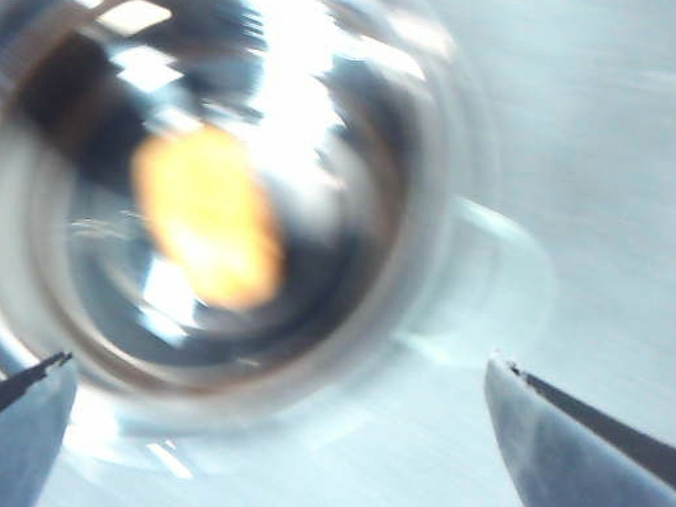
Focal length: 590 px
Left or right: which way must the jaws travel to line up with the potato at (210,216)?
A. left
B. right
A. left
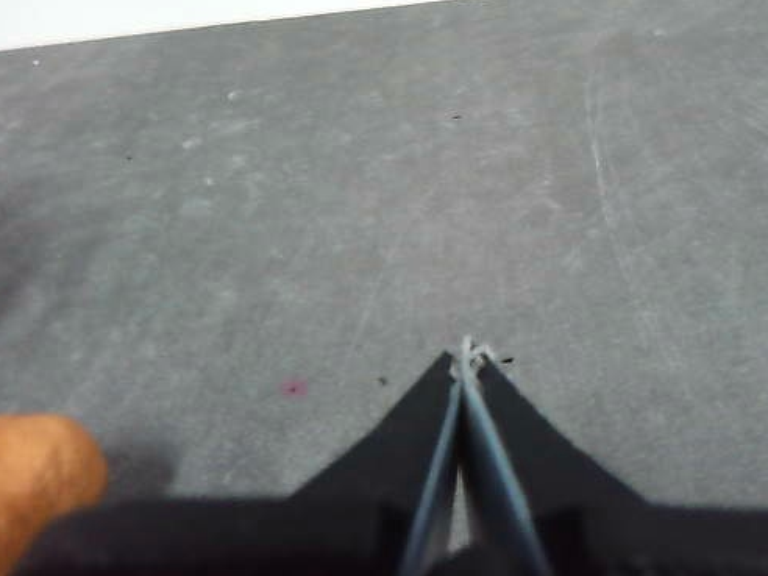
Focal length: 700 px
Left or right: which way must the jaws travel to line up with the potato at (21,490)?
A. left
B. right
A. left
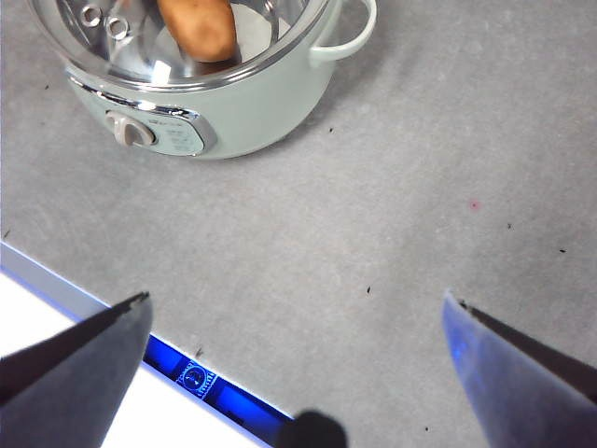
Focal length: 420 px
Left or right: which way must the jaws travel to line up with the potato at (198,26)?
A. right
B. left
B. left
